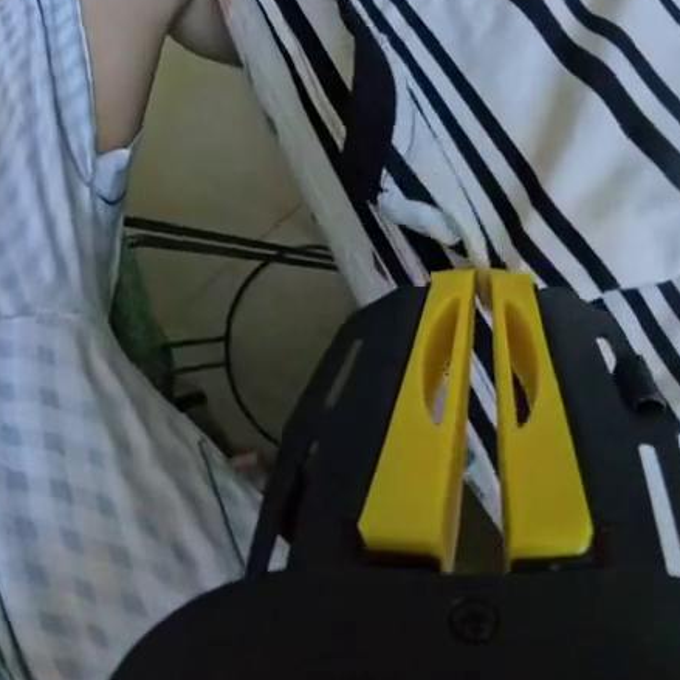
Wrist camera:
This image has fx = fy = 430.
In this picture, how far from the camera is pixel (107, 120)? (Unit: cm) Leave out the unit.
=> 34.8
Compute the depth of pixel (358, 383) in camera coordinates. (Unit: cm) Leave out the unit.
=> 8.9
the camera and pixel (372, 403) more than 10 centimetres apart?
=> no
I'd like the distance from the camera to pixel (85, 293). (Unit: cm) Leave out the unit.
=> 28.8
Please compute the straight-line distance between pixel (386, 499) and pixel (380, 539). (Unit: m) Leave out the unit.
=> 0.007
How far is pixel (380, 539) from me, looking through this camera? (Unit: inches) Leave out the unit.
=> 2.6
